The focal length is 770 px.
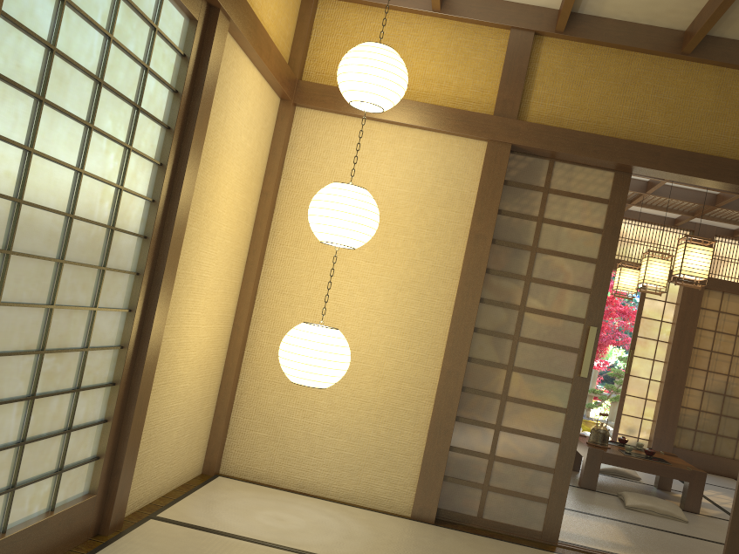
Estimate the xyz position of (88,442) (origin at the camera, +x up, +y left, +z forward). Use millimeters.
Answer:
(-641, 1083, 3009)

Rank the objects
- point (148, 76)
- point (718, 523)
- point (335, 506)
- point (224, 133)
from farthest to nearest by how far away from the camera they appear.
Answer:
point (718, 523) > point (335, 506) > point (224, 133) > point (148, 76)

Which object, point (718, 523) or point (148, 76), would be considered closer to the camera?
point (148, 76)

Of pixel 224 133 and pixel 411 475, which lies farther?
pixel 411 475

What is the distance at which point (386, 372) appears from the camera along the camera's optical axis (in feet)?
14.8

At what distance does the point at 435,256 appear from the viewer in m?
4.52

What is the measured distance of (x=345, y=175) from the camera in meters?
4.61

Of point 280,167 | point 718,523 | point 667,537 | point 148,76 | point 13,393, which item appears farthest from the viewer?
point 718,523

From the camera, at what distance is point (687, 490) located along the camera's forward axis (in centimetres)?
637

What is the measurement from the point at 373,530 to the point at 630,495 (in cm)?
299

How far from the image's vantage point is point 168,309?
3363mm

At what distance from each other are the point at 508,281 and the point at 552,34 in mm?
1451

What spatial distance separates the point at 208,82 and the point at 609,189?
246 centimetres

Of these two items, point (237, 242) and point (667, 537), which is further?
point (667, 537)

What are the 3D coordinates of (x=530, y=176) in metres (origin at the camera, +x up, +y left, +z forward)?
(0.60, -0.96, 4.62)

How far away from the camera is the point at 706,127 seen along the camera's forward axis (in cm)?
439

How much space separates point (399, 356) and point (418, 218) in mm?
816

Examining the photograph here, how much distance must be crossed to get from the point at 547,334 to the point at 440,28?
1920 mm

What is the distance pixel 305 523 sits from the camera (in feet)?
12.7

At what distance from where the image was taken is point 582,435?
7.32m

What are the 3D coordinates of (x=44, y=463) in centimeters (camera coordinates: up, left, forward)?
(-65, 112, 270)

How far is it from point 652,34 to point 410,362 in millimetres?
2329

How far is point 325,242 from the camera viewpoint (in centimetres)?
397
